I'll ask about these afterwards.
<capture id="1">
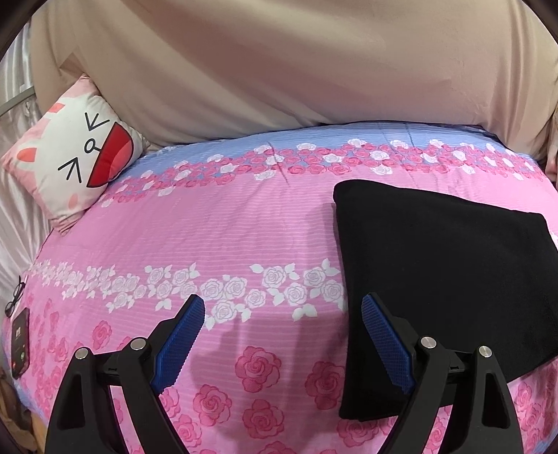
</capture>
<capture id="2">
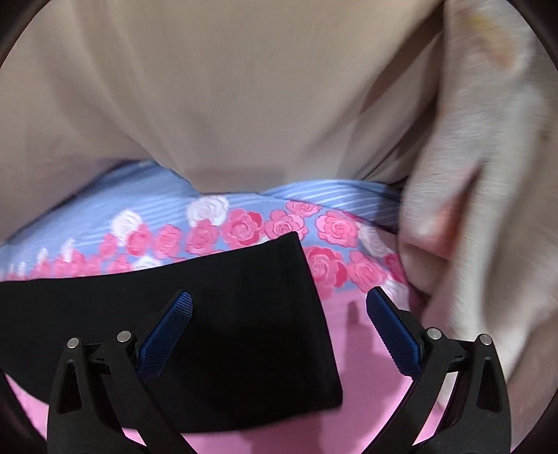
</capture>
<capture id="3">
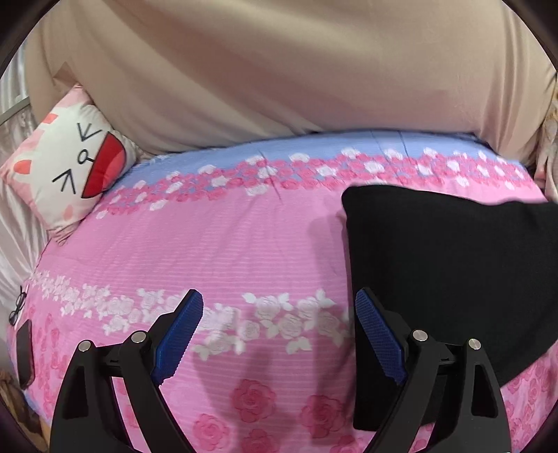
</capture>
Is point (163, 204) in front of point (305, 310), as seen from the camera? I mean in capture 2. Nope
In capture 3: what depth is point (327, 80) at ~29.4 cm
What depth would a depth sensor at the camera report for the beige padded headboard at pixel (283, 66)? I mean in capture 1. ~32.9 cm
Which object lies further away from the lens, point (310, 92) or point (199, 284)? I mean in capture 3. Point (310, 92)
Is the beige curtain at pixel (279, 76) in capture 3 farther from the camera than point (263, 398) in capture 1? Yep
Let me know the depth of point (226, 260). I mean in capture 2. ~14.9 cm
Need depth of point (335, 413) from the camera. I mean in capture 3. ~11.8 cm
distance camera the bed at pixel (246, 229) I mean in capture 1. ~26.9 cm
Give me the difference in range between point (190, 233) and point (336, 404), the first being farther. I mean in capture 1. ~16.4 cm
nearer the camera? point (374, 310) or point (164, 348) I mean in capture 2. Point (164, 348)
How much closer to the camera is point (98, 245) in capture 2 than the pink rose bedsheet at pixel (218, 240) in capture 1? 10.1 cm
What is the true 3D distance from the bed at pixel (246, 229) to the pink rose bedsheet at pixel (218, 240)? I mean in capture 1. ~3.8 cm
